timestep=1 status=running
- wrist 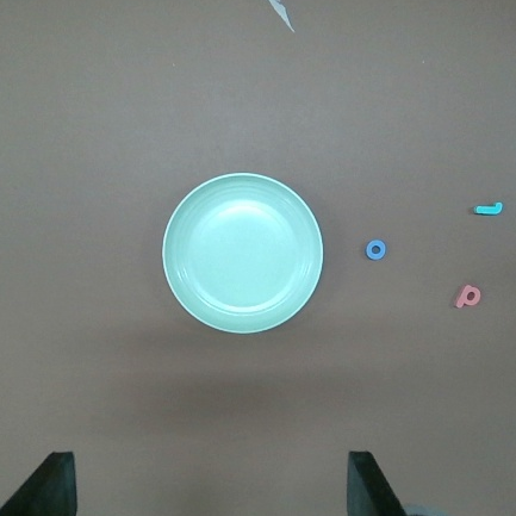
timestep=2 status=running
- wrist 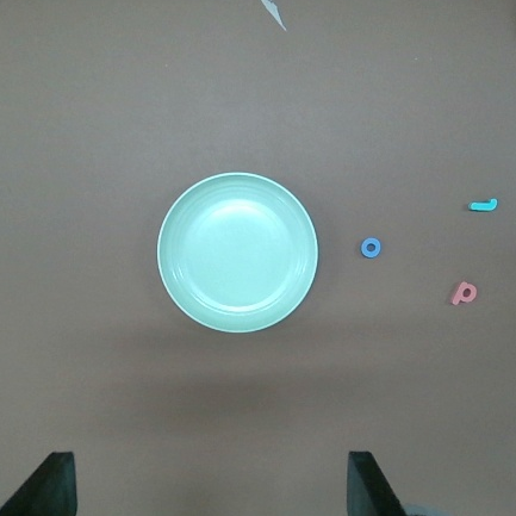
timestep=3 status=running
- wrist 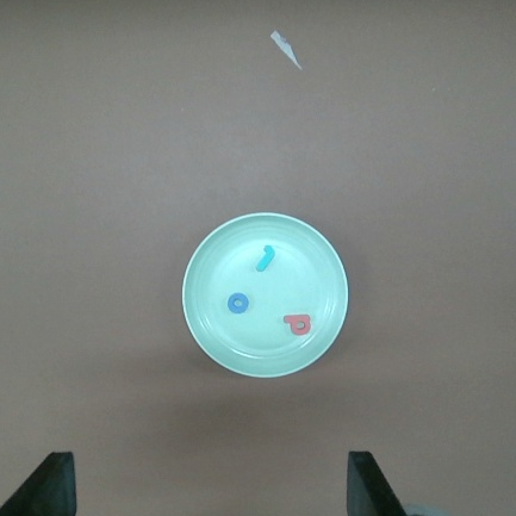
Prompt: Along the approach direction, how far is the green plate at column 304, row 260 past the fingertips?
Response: 40.4 centimeters.

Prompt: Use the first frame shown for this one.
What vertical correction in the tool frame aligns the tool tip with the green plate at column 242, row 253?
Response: Up by 6.8 centimeters.

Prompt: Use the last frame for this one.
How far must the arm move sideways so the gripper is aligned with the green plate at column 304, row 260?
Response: Right by 8.5 centimeters.

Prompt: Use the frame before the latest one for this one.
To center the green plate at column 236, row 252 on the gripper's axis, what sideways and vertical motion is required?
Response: Right by 0.3 centimeters and up by 7.0 centimeters.

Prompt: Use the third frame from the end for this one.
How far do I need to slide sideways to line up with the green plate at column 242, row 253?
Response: Right by 1.0 centimeters.

